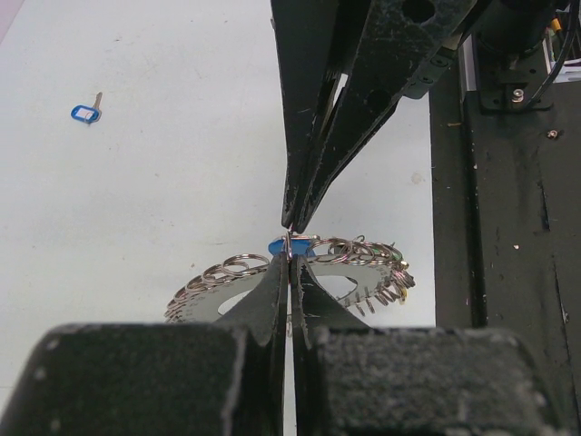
Pixel 291,266 has a depth from the camera of 13.0 cm.
From the viewpoint of this photo, pixel 530,312 is 30.6 cm away.
From the lens, pixel 270,176 is about 41.0 cm away.
